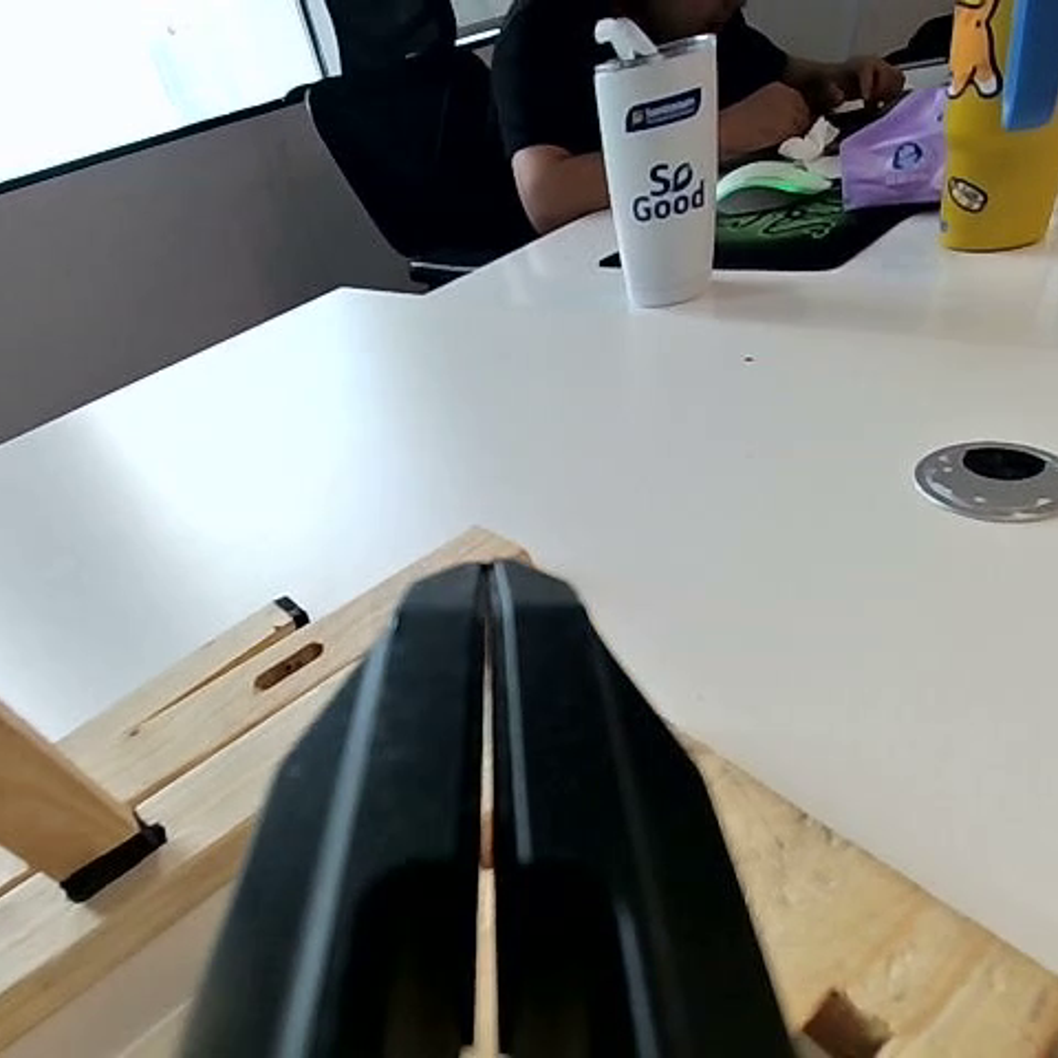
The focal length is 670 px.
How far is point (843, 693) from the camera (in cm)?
21.8
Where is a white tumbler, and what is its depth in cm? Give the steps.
Location: (657, 100)
Edges: (608, 173), (716, 169)
Apparent size = sqrt((716 - 608)^2 + (173 - 169)^2) = 108 px
Physical size: about 7.8 cm
Distance from the camera = focal length * physical size / apparent size = 670 * 7.8 / 108 = 48.4 cm
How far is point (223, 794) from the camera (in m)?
0.222
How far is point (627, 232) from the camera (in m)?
0.527
